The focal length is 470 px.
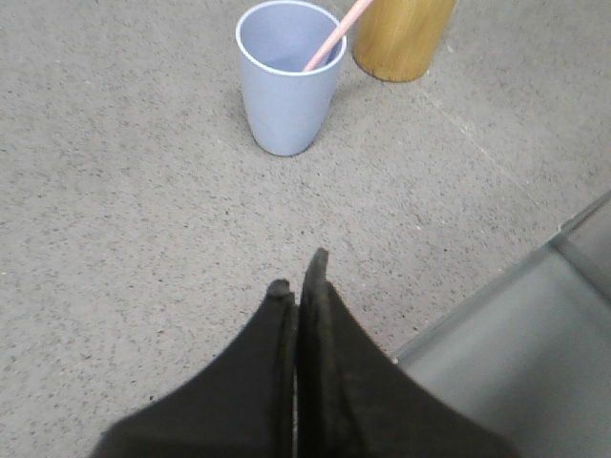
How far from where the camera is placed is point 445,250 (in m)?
0.376

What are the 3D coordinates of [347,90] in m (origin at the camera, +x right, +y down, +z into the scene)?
(0.040, -0.116, 0.461)

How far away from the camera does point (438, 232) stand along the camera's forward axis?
38.5cm

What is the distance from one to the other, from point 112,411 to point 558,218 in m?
0.373

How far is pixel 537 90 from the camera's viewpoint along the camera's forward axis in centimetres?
48.9

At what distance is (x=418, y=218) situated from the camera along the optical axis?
390mm

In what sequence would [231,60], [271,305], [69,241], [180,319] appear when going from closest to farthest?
[271,305], [180,319], [69,241], [231,60]

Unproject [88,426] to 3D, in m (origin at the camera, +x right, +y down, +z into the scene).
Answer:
(-0.132, 0.132, 0.285)

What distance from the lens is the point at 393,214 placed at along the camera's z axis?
0.390m

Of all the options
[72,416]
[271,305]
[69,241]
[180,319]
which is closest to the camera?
[271,305]

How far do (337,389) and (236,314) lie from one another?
0.890 feet

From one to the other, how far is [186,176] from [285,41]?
13.6 centimetres

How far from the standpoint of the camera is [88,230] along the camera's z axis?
35.4 centimetres

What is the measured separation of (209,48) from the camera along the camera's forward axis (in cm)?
47.2

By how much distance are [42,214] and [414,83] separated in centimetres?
35.6

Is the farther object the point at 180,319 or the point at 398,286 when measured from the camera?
the point at 398,286

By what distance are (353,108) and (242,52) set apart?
0.160 m

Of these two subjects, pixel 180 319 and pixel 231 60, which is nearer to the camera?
pixel 180 319

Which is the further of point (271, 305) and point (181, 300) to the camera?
point (181, 300)

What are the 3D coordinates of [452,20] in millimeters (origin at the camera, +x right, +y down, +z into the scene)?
(166, -213, 537)

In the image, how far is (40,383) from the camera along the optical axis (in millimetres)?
295

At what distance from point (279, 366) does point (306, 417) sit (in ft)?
0.055

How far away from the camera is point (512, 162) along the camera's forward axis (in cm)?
43.3
